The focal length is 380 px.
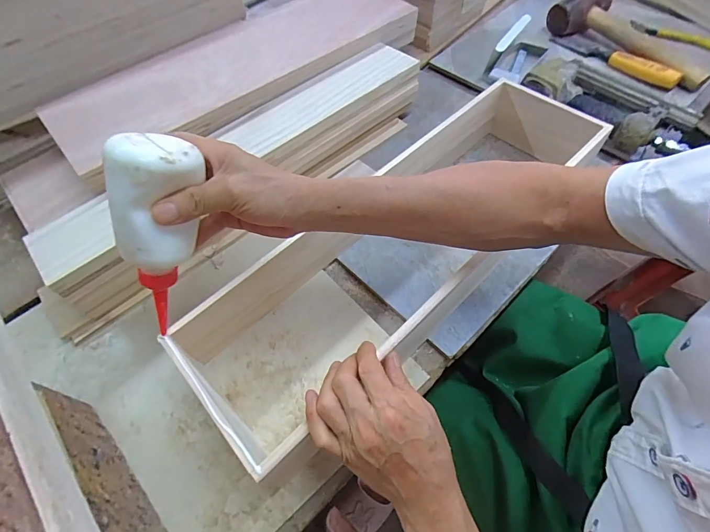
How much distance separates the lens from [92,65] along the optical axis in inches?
22.83

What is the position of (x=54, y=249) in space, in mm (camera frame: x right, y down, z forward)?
(-327, -18, 412)

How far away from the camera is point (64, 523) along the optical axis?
21.6cm

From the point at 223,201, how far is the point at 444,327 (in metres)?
0.283

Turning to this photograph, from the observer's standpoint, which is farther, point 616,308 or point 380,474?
point 616,308

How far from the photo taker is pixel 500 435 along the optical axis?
41.9 cm

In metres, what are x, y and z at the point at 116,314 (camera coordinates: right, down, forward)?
(-0.292, 0.060, 0.462)

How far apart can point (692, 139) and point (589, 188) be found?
0.488 metres

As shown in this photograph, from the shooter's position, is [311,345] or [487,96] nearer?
[311,345]

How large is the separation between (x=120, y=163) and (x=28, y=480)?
199 mm

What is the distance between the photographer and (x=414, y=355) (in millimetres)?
435

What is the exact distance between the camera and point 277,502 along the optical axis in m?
0.357

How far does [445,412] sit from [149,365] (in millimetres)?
359

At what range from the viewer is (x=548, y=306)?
19.85 inches

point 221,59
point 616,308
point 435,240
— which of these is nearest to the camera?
point 435,240

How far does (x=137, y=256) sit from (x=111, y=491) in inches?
7.99

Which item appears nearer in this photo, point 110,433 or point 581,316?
point 110,433

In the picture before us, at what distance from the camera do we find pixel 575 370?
0.421m

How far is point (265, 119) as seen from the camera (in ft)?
1.666

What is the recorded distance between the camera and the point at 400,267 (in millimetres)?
485

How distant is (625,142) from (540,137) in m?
0.121

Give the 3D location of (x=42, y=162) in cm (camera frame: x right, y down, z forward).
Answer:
(-44.0, -14.6, 53.2)

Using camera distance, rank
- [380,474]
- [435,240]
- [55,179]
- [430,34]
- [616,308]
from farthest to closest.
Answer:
[616,308] → [430,34] → [55,179] → [435,240] → [380,474]
